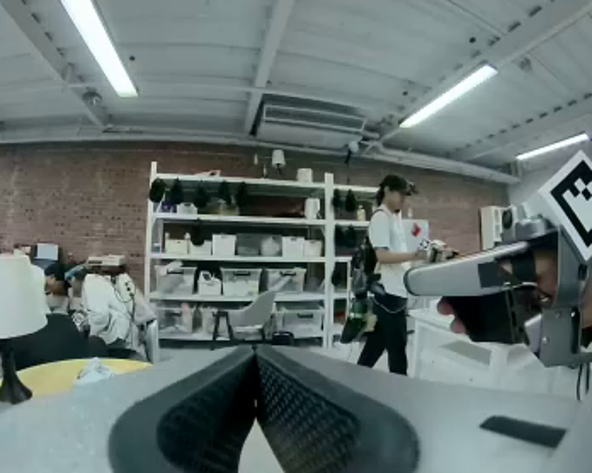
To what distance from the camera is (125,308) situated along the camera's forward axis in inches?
65.17

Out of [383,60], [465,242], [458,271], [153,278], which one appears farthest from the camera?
[465,242]

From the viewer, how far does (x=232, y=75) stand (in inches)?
93.81

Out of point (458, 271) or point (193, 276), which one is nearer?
point (458, 271)

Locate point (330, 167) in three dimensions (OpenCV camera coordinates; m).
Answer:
(0.523, -0.999, 3.691)

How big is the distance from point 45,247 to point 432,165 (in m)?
5.802

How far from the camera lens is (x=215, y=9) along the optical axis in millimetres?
1503

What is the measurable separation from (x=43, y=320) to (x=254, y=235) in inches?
92.45

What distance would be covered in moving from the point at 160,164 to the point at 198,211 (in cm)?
108.9

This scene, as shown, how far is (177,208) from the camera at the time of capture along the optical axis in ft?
8.839

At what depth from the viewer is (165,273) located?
95.70 inches

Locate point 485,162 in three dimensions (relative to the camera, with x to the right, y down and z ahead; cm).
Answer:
(376.4, -137.8, 447.8)

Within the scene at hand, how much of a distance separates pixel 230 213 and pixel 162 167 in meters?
1.327

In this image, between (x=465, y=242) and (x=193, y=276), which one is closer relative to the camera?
(x=193, y=276)

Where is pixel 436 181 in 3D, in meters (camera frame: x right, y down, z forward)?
(2.458, -0.926, 4.241)

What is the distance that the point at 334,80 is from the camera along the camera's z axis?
253.2 cm

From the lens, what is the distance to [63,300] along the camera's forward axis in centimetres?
238.7

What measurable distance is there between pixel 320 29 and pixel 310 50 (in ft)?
0.866

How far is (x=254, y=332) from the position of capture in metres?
2.178

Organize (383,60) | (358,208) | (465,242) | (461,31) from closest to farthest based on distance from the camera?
(461,31) → (383,60) → (358,208) → (465,242)

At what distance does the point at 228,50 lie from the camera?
199.5 cm

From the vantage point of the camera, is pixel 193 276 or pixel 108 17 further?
pixel 193 276

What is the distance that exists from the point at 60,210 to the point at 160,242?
161.3 cm
